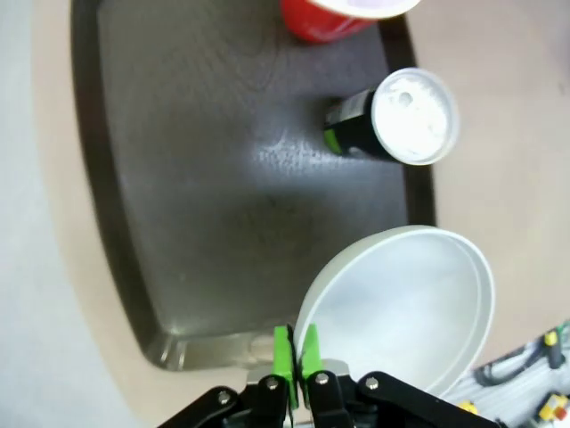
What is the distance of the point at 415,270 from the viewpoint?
0.487ft

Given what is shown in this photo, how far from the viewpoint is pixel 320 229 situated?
290 mm

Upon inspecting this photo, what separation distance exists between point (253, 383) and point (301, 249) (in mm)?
202

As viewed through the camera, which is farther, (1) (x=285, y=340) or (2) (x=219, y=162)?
(2) (x=219, y=162)

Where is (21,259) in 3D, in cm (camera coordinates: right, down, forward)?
(-26.6, 4.0, 25.9)

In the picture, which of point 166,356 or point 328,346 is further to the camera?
point 166,356

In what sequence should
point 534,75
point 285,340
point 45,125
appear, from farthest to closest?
point 534,75, point 45,125, point 285,340

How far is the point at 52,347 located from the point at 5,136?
235mm

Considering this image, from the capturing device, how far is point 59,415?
12.54 inches

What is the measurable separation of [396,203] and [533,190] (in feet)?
0.81

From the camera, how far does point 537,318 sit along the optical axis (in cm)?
40.9

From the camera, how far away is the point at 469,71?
287 mm

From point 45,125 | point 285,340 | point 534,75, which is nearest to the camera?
point 285,340

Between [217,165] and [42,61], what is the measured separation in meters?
0.20

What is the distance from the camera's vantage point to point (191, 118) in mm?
251

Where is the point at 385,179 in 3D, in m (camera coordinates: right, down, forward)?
(0.097, -0.037, 0.279)

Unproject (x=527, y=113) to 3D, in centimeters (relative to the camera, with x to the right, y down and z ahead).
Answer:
(32.7, -14.0, 31.6)

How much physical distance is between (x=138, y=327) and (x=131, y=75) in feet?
0.77

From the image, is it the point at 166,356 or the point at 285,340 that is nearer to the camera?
the point at 285,340

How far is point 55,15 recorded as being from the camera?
8.08 inches

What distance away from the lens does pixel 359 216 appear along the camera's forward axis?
11.27 inches

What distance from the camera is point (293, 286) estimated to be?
0.30 metres

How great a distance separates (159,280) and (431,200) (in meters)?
0.25
